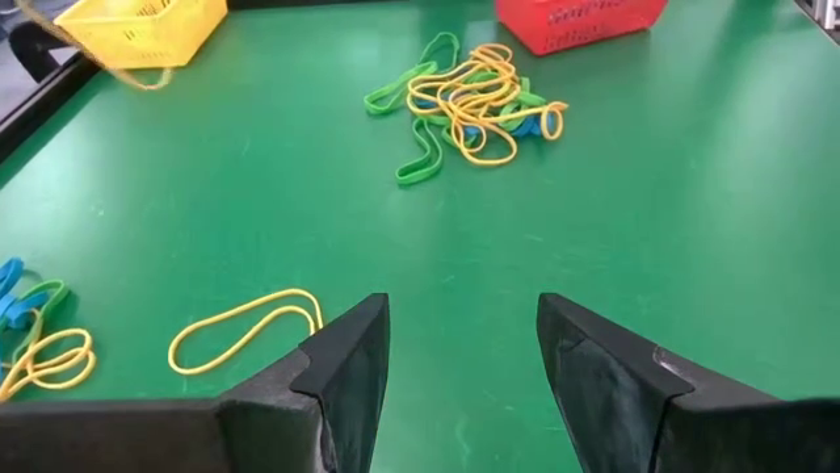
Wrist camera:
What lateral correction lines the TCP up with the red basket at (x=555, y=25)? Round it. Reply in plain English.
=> Centering the tool tip on the red basket at (x=555, y=25) calls for a sideways translation of 0.10 m to the right.
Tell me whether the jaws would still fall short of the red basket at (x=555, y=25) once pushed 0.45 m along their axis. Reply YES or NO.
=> NO.
